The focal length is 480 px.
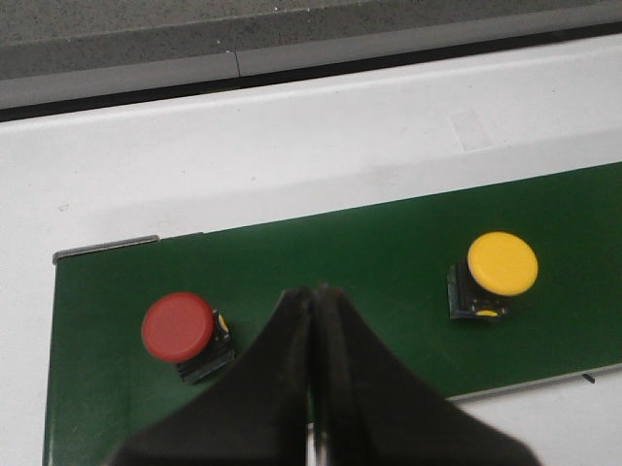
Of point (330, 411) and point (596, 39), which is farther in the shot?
point (596, 39)

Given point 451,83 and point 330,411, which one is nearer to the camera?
point 330,411

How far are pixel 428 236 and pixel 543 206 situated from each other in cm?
9.3

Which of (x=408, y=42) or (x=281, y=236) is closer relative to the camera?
(x=281, y=236)

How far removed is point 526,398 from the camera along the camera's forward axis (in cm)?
36.9

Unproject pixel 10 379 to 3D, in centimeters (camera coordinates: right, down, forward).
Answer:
(-24.1, 13.4, 38.3)

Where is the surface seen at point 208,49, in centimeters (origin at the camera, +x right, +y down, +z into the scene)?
(-10.0, -15.7, 46.5)

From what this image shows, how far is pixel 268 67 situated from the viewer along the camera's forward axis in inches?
19.95

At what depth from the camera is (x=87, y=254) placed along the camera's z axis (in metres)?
0.356

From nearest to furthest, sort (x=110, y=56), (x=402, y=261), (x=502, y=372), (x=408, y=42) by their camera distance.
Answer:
(x=502, y=372), (x=402, y=261), (x=110, y=56), (x=408, y=42)

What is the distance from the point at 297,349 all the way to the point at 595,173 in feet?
1.218

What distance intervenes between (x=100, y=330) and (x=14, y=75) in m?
0.281

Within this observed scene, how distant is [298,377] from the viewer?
8.0 cm

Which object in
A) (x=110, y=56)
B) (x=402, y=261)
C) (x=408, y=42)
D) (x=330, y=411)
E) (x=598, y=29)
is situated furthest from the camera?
(x=598, y=29)

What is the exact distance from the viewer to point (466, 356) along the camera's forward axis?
0.316 meters

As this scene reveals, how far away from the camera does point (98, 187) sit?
1.518ft

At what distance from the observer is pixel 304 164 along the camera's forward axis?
0.472 metres

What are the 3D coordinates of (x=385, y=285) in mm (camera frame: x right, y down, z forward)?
(53, 53, 342)

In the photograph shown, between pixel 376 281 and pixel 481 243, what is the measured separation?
8.5 cm

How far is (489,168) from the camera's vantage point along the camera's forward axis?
465 mm

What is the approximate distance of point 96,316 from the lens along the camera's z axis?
1.099 feet

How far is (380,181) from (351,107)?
0.312ft

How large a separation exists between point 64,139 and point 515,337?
0.452 meters
